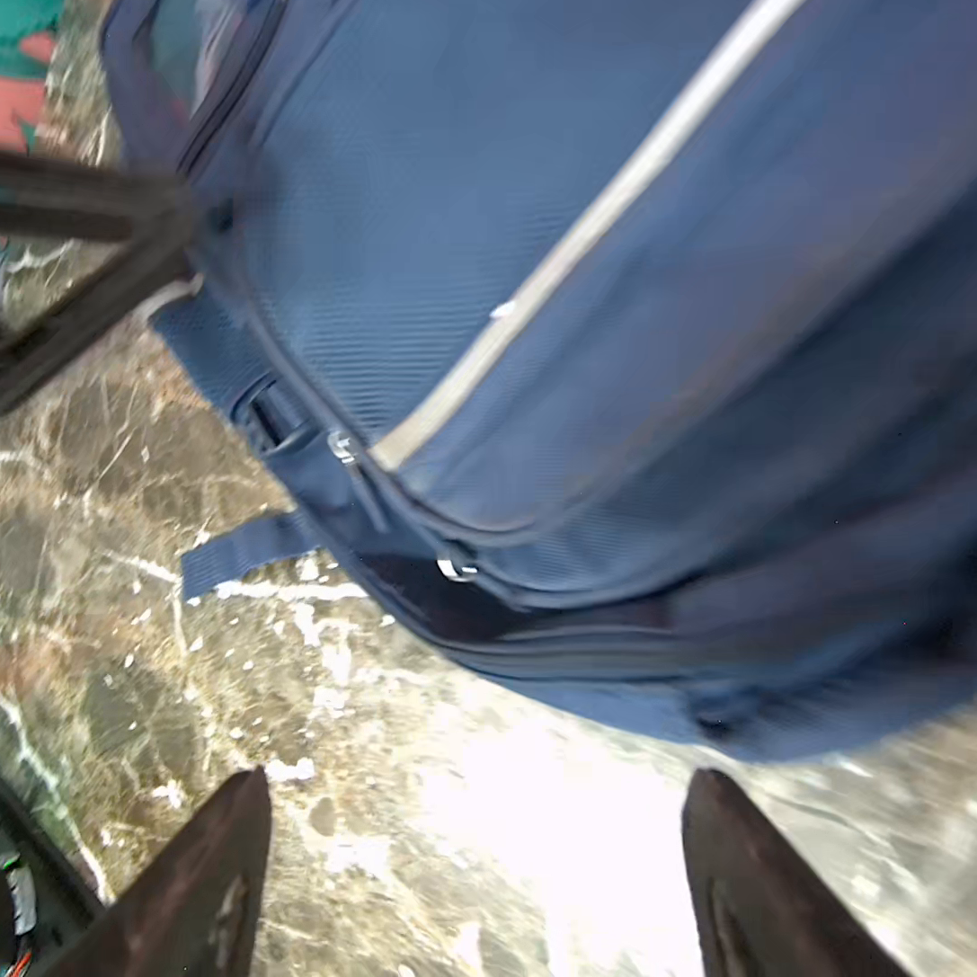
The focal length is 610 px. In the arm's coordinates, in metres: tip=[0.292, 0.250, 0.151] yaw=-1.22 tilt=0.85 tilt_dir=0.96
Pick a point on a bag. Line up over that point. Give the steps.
Bag: pixel (743, 319)
Where the gripper would land: (629, 710)
Offset right in the picture ≈ 0.039 m
Offset up in the picture ≈ 0.087 m
Picture right, in the arm's axes = (cos(yaw), sin(yaw)) = (cos(-1.22), sin(-1.22)) = (0.344, -0.939)
Picture up, in the arm's axes = (-sin(yaw), cos(yaw)) = (0.939, 0.344)
Move = offset right × picture right + offset up × picture up = 0.039 × (0.344, -0.939) + 0.087 × (0.939, 0.344) = (0.095, -0.007) m
Target = tip + move = (0.292, 0.250) + (0.095, -0.007) = (0.387, 0.243) m
Distance to move = √(0.095² + (-0.007)²) = 0.095 m
Already lined up (within 0.02 m)? 0.095 ≥ 0.02, so no
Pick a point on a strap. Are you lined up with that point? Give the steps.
Strap: pixel (276, 537)
Where the gripper would land: (629, 710)
Offset right in the picture ≈ -0.201 m
Offset up in the picture ≈ 0.054 m
Picture right, in the arm's axes = (cos(yaw), sin(yaw)) = (cos(-1.22), sin(-1.22)) = (0.344, -0.939)
Picture up, in the arm's axes = (-sin(yaw), cos(yaw)) = (0.939, 0.344)
Move = offset right × picture right + offset up × picture up = -0.201 × (0.344, -0.939) + 0.054 × (0.939, 0.344) = (-0.018, 0.207) m
Target = tip + move = (0.292, 0.250) + (-0.018, 0.207) = (0.274, 0.457) m
Distance to move = √((-0.018)² + 0.207²) = 0.208 m
Lined up (within 0.02 m)? 0.208 ≥ 0.02, so no
